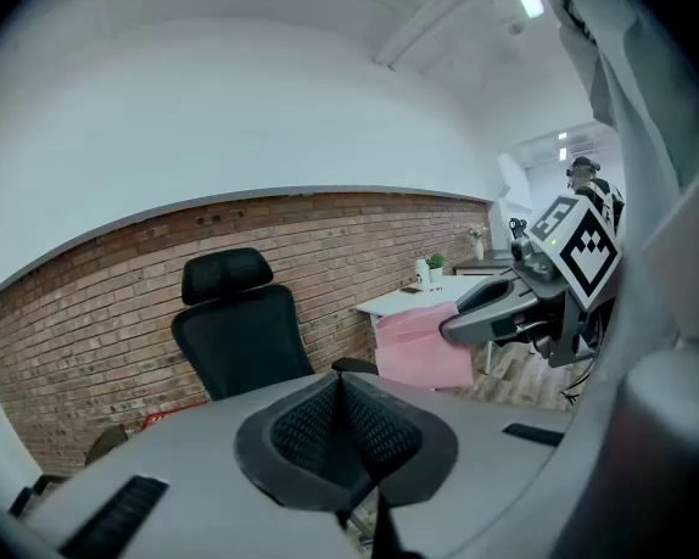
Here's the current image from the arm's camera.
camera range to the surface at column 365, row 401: 81 millimetres.
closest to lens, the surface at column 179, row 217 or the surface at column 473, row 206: The surface at column 179, row 217.
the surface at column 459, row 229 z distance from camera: 1847 millimetres.
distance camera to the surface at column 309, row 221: 996 millimetres.
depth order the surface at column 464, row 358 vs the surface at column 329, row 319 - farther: The surface at column 329, row 319.
